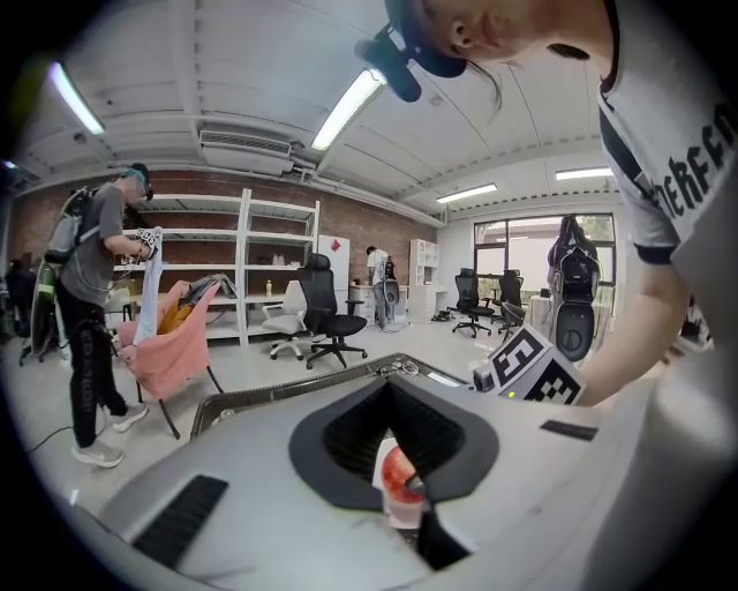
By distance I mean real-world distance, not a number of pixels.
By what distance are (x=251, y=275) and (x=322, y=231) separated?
3.975ft

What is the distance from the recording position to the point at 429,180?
256.4 centimetres

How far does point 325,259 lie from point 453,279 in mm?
3293

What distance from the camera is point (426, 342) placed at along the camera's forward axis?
84.61 inches

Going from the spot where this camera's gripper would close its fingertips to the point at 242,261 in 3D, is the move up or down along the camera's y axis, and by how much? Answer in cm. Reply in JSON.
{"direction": "up", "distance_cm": 37.2}

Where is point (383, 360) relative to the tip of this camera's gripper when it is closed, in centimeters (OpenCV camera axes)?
(1.6, 16.5, 41.4)

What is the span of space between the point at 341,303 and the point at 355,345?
0.666m

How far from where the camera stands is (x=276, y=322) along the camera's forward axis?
1.511 m

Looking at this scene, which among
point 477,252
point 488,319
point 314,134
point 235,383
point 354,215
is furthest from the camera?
point 477,252

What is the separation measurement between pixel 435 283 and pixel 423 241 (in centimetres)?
111.3

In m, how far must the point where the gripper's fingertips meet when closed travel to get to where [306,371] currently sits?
1.497

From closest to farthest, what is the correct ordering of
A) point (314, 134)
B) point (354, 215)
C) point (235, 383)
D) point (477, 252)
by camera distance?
point (235, 383) → point (314, 134) → point (354, 215) → point (477, 252)

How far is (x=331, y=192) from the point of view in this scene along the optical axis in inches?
96.34

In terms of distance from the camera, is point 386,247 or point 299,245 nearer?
point 299,245

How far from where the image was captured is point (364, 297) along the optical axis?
2.645 m

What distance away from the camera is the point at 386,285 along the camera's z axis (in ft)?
7.992

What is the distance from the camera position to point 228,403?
247mm

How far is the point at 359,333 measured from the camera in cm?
236.6

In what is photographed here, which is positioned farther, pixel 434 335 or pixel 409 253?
pixel 409 253

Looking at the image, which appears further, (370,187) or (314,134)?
(370,187)

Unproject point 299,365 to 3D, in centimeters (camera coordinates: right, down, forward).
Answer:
(-68.1, 65.9, 140.2)

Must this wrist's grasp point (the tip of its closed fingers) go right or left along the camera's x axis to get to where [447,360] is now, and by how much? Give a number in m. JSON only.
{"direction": "right", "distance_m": 0.732}

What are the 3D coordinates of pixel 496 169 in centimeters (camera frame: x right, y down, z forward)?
(162.1, -164.9, 176.5)

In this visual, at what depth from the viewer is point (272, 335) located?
6.388 ft

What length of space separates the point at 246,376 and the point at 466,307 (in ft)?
9.291

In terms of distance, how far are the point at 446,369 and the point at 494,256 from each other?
10.525 feet

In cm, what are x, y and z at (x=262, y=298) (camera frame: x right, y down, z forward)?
(-126.8, 7.8, 173.7)
